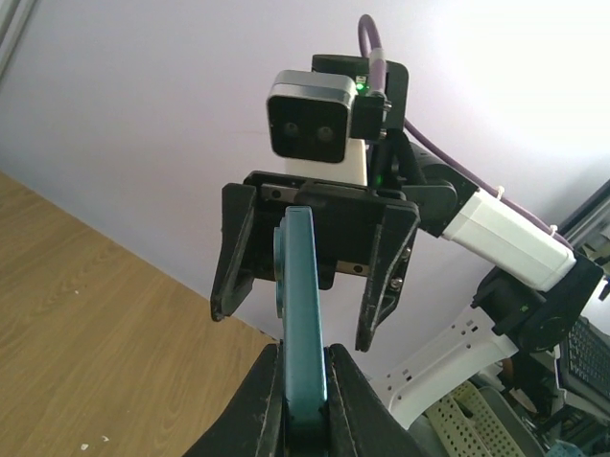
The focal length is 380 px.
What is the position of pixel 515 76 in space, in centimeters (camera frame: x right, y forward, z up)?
(35.9, 63.8, 26.0)

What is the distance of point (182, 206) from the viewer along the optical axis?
71.1 centimetres

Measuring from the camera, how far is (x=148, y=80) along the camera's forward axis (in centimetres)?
63.7

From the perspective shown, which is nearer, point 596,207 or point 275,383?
point 275,383

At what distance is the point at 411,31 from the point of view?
0.614 meters

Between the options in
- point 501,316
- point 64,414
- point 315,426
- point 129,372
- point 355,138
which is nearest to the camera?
point 315,426

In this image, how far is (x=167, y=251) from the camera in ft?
2.437

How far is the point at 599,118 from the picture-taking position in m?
0.664

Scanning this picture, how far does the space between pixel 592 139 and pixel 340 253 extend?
0.690 m

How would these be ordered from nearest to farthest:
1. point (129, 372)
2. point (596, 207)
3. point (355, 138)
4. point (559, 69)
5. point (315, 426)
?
point (315, 426) → point (355, 138) → point (129, 372) → point (559, 69) → point (596, 207)

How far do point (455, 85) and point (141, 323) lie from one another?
64.1cm

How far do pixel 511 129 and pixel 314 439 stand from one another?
2.430 ft

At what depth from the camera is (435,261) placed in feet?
2.519

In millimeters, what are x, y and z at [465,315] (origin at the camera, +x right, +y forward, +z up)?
(208, 485, -113)

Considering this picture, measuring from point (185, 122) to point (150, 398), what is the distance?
0.446 metres

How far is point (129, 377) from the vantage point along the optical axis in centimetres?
47.4

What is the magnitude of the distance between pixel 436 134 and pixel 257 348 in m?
0.510

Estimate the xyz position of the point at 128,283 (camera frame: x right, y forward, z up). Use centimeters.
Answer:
(-29.0, 61.2, -9.0)

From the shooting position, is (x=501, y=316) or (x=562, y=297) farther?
(x=501, y=316)

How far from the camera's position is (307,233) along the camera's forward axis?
0.101 meters

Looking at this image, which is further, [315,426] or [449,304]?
[449,304]

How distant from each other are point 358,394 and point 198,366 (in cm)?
56.0

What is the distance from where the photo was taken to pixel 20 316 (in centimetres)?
44.4
